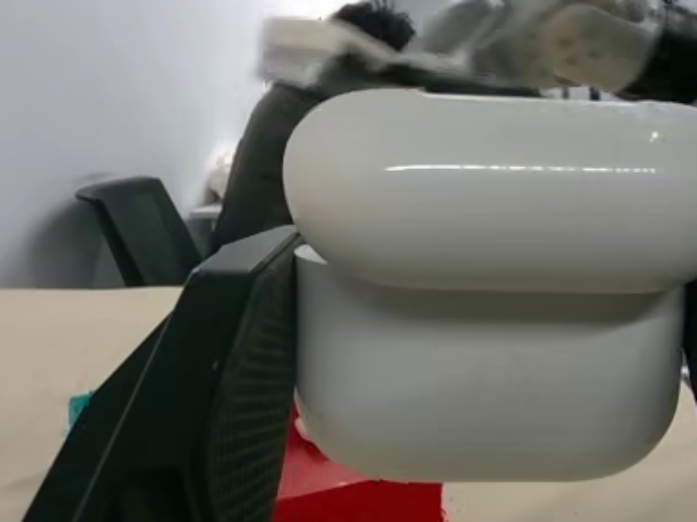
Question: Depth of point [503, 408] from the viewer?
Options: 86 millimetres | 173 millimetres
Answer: 86 millimetres

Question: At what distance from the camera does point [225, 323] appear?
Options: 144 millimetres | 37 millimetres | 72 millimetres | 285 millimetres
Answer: 72 millimetres

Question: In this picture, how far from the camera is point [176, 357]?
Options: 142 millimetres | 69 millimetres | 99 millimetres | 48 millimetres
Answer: 69 millimetres

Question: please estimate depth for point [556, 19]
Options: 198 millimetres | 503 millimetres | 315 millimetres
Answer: 315 millimetres

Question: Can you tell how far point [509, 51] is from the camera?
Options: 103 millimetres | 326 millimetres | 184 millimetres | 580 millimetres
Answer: 326 millimetres

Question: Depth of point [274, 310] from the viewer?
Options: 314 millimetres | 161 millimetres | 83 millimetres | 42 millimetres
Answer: 83 millimetres

